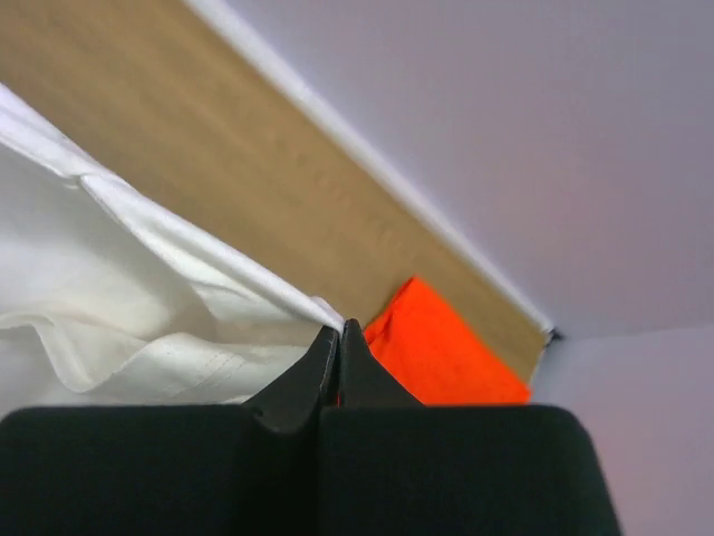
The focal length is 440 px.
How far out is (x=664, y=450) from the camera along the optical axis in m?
0.473

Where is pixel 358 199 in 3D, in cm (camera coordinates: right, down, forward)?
(-0.2, -9.5, 59.1)

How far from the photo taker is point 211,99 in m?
0.528

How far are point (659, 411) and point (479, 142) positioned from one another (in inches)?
14.93

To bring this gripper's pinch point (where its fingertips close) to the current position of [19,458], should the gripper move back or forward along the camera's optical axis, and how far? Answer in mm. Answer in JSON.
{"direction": "back", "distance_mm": 117}

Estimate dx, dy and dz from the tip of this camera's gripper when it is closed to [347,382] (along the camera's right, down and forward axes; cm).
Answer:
(0.3, 0.4, -5.8)

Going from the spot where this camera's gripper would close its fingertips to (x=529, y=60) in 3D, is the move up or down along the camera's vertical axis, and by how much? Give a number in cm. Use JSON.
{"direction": "up", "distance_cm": 21.7}

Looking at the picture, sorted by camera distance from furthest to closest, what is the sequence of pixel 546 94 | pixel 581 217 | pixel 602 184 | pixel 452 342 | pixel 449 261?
pixel 449 261 > pixel 452 342 > pixel 581 217 > pixel 602 184 > pixel 546 94

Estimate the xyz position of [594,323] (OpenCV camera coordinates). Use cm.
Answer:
(34.7, 7.8, 64.5)

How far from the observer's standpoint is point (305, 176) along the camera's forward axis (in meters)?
0.562

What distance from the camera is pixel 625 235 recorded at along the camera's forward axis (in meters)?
0.501

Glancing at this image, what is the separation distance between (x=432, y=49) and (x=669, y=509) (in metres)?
0.524

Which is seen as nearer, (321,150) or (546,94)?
(546,94)

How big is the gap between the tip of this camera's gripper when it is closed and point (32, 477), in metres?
0.119

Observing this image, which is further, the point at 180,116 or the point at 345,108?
the point at 345,108

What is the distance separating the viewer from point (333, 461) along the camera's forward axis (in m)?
0.032

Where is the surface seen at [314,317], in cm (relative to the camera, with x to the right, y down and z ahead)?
(-1.6, 1.6, 15.2)

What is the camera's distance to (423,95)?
505 mm

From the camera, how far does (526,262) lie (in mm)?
629

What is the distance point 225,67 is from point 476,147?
328 millimetres

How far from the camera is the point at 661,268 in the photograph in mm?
509

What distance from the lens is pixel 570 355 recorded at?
0.680m

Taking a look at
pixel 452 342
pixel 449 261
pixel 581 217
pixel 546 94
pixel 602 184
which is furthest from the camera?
pixel 449 261

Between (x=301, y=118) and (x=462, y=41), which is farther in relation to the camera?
(x=301, y=118)

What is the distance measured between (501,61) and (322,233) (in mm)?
275

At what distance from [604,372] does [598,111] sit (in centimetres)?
37.0

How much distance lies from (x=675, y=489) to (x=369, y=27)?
22.72 inches
